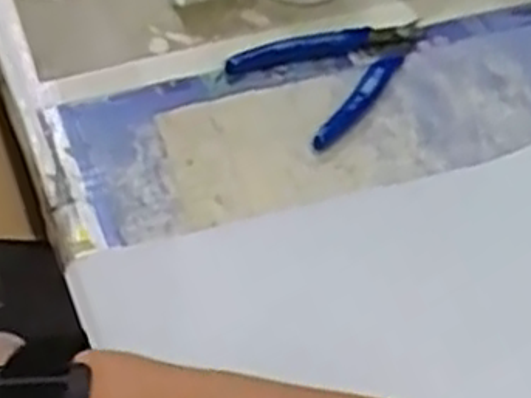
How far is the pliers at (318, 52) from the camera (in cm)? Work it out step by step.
Edge pixels: (418, 27), (314, 150)
True size across the line of sight ≈ 9.2 cm
Size in the image = √((418 - 314)² + (150 - 27)²) = 161 px
Focal length ≈ 970 px
Distance from the camera = focal length · true size / size in the image = 970 · 9.2 / 161 = 55.4 cm
